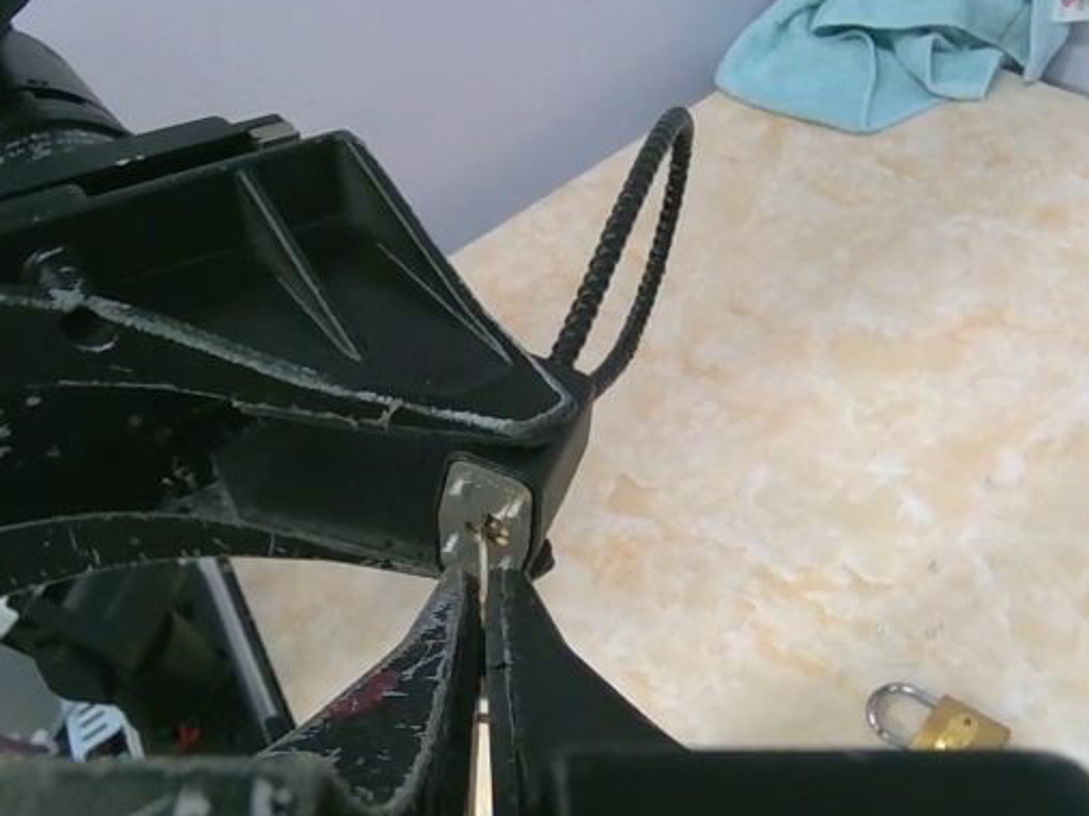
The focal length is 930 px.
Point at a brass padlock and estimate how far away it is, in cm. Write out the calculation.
Pixel: (967, 720)
Opposite edges: (866, 716), (986, 716)
Apparent size = 986 - 866 = 120 px
True size ≈ 5.3 cm
Depth = focal length · true size / apparent size = 930 · 5.3 / 120 = 41.1 cm
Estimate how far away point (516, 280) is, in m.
0.750
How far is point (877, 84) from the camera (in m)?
0.743
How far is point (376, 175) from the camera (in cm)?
18.1
